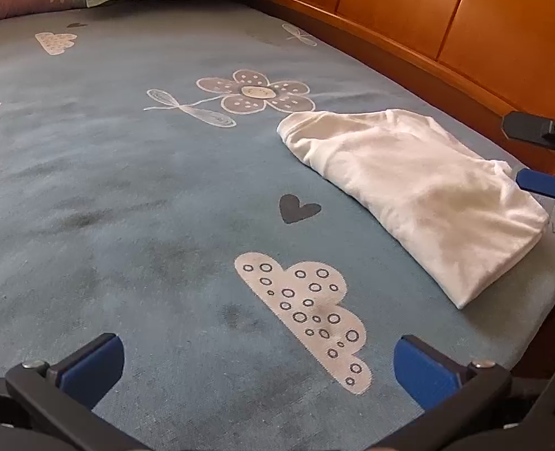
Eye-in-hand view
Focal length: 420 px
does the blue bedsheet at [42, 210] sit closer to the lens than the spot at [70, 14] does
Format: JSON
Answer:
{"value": true}
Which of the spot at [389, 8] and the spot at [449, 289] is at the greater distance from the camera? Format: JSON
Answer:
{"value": "spot at [389, 8]"}
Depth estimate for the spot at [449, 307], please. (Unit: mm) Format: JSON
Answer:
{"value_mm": 318}
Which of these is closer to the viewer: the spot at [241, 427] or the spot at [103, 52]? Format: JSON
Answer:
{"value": "spot at [241, 427]"}
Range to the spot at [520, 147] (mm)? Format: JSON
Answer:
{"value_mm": 590}
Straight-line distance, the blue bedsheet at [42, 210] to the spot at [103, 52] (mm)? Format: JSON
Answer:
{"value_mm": 379}
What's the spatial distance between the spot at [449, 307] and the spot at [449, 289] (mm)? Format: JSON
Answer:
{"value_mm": 16}
